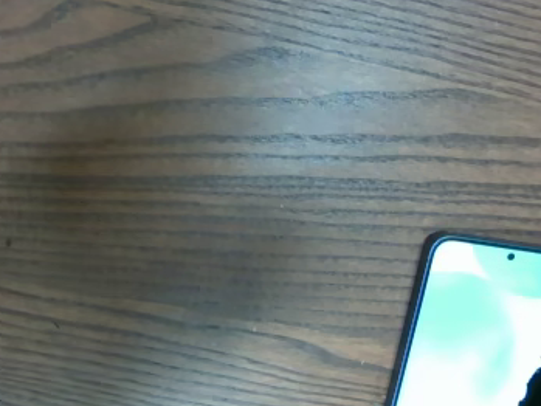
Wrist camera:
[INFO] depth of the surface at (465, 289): 230 mm
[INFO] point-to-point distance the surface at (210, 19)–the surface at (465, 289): 161 mm
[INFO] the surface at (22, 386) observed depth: 221 mm
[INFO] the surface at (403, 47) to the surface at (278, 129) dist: 62 mm
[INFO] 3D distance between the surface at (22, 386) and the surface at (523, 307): 233 mm
